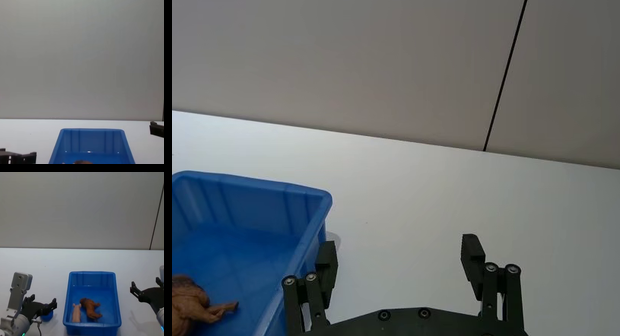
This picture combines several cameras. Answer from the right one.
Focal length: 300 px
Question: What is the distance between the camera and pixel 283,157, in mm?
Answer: 473 mm, roughly.

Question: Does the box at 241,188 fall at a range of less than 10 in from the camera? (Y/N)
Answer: N.

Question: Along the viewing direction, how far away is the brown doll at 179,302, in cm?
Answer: Roughly 24.2 cm.

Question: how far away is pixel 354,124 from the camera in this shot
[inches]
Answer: About 21.6 in.

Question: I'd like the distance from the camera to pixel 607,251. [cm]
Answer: It's 37.4 cm away.

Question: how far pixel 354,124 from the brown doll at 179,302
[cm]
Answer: I'd say 37.6 cm.

